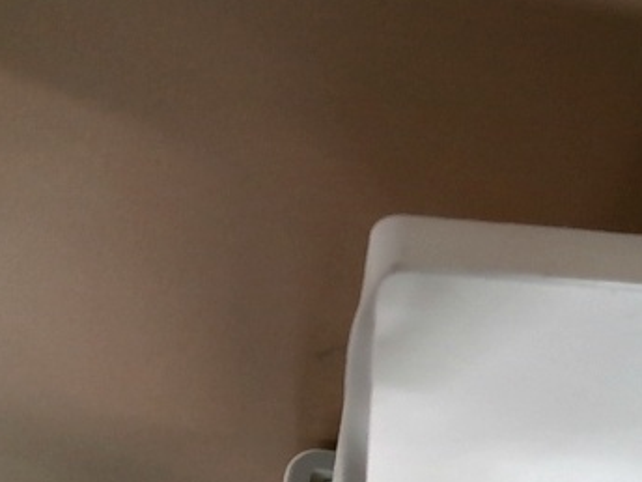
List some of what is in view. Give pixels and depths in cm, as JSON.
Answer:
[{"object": "white drawer", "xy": [639, 454], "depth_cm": 19.8}]

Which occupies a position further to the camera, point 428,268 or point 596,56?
point 596,56

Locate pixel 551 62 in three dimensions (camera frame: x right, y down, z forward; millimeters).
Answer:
(64, -49, 199)

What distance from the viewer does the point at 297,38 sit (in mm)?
210

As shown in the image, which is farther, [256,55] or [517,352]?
[256,55]

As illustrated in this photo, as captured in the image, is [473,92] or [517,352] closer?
[517,352]

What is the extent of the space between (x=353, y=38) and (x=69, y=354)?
22.6 cm

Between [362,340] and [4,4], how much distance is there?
0.492ft

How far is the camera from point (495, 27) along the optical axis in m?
0.195

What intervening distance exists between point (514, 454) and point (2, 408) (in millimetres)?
312

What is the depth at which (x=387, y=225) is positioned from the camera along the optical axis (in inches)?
5.78

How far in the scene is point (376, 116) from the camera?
0.734ft

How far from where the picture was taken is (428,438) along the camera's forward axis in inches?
8.05

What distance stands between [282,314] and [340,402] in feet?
0.224

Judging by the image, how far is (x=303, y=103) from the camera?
0.741 feet

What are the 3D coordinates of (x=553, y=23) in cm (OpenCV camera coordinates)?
(6.2, -5.8, 19.1)

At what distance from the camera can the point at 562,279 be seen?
14.1 centimetres

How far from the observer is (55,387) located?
384 mm
